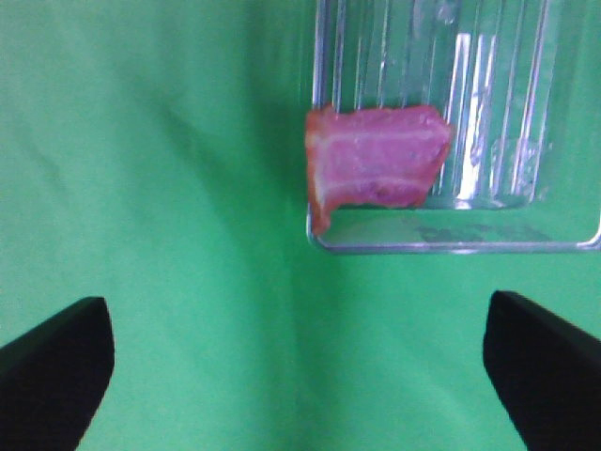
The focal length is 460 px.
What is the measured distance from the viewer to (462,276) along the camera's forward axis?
0.254 metres

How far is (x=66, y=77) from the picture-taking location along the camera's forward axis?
0.205 m

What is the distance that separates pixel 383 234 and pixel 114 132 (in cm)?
13.1

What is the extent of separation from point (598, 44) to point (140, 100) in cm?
22.5

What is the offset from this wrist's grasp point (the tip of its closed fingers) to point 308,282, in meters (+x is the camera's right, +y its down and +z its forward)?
(0.005, 0.009, 0.121)

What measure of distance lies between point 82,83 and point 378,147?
0.454 feet

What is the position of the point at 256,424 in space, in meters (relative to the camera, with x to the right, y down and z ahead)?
(-0.023, 0.120, 0.256)

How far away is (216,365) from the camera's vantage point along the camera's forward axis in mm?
245

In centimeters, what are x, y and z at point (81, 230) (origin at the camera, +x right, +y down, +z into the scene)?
(-10.3, 1.2, 22.1)

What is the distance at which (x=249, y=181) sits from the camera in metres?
0.226

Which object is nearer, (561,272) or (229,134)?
(229,134)

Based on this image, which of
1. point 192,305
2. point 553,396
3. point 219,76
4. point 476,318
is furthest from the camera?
point 476,318

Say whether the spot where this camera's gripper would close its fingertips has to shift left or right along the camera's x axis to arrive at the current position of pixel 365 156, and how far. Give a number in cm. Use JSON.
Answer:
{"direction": "right", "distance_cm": 3.3}

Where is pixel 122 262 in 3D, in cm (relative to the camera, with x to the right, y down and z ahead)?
(-8.6, 2.8, 22.6)

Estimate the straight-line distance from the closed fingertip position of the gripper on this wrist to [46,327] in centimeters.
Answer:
5.8

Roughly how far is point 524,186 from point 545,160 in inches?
0.67

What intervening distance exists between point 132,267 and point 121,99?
80mm

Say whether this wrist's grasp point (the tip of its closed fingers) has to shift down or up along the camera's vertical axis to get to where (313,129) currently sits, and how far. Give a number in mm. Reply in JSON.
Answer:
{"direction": "up", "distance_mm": 56}

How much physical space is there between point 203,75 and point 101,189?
71 millimetres

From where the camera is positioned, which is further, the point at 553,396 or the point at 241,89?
the point at 241,89

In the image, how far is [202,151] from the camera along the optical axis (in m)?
0.220

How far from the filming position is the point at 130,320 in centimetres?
23.4

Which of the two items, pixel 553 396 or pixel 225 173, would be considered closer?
pixel 553 396

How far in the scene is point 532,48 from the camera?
0.230m

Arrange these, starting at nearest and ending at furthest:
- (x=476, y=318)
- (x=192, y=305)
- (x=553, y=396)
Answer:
(x=553, y=396), (x=192, y=305), (x=476, y=318)

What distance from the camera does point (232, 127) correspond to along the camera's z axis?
0.718ft

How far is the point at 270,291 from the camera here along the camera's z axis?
0.240 m
